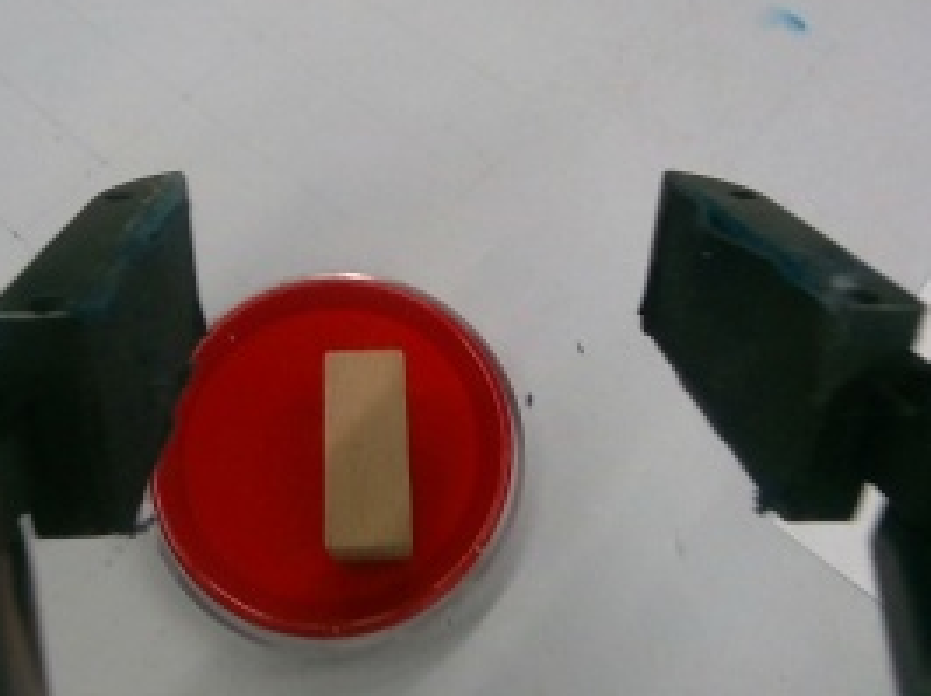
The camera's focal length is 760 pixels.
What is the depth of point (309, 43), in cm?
22.5
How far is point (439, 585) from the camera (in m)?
0.145
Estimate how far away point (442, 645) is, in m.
0.153
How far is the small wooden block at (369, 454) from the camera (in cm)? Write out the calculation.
Physical size ≈ 1.5 cm
Opposite edges: (323, 454), (407, 454)
Size in pixels = 407 − 323 = 84 px
Distance from the camera = focal length × physical size / size in pixels = 760 × 1.5 / 84 = 13.6 cm
